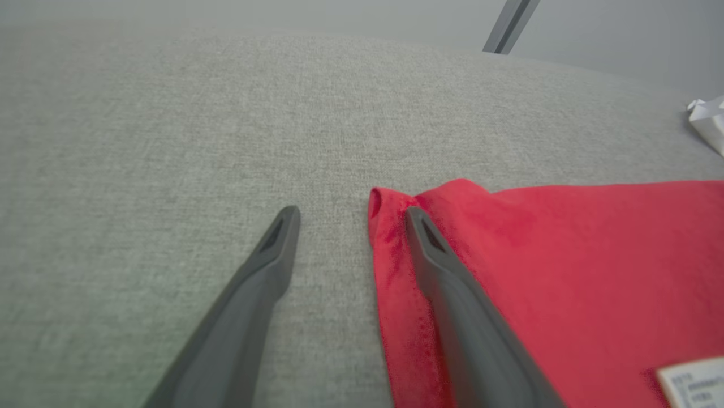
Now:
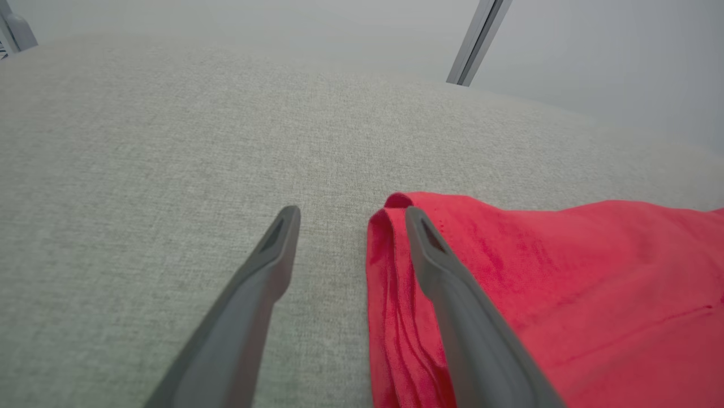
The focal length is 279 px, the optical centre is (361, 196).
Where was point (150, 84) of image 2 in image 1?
[97, 133]
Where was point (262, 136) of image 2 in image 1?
[326, 245]
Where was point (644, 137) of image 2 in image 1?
out of view
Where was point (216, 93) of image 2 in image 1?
[219, 140]
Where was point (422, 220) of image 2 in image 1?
on the gripper
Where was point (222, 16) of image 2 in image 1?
out of view
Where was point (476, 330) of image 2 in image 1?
on the gripper
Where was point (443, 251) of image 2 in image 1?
on the gripper
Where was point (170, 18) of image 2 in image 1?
out of view
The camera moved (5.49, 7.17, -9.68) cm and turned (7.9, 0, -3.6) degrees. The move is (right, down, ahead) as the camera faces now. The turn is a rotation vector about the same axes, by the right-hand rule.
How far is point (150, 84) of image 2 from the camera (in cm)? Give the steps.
Same point in image 1: (97, 133)
Lens distortion: too large to triangulate
Estimated depth ≈ 22.0 cm
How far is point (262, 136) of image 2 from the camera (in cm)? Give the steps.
Same point in image 1: (326, 245)
Lens distortion: small
Corrected for the turn = (326, 245) rotated by (-7.9, 0, 3.6) degrees = (320, 283)
Disparity in y = 283 - 136 = 147 px
Pixels from centre = 283 - 196 = 87 px
Depth = (focal length * move down - pixels from centre * move ahead) / disparity = (279 * 7.17 - 87 * (-9.68)) / 147 = (2000.43 - (-842.16)) / 147 = 2842.59 / 147 = 19.3 cm
